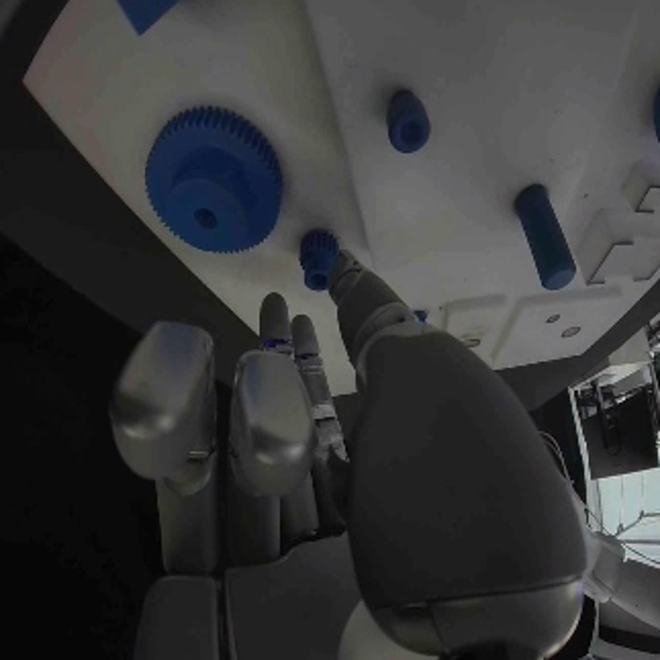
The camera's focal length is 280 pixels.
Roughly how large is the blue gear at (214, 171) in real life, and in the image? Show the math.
Physical size ≈ 5.2 cm
Opposite edges: (214, 107), (214, 252)
Size in the image = 252 − 107 = 145 px
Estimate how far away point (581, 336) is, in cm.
26.1
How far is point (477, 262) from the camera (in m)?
0.17
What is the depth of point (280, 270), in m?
0.16
